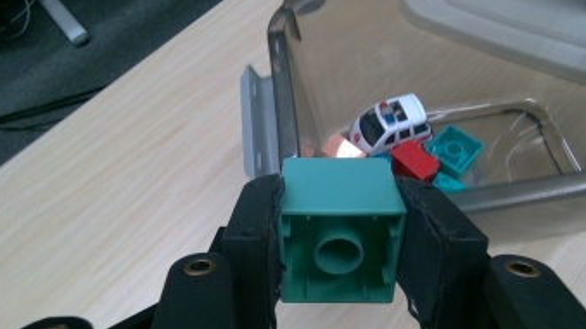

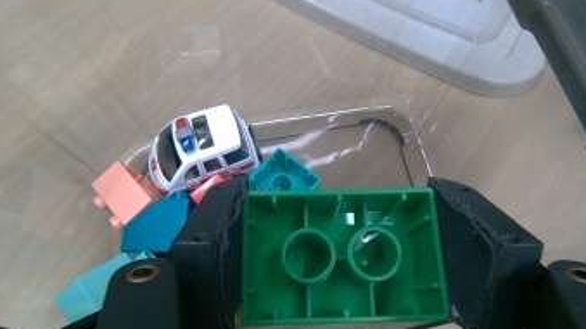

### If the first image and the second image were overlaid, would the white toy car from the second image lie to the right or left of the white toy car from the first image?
Left

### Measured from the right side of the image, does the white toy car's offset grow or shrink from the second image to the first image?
Shrink

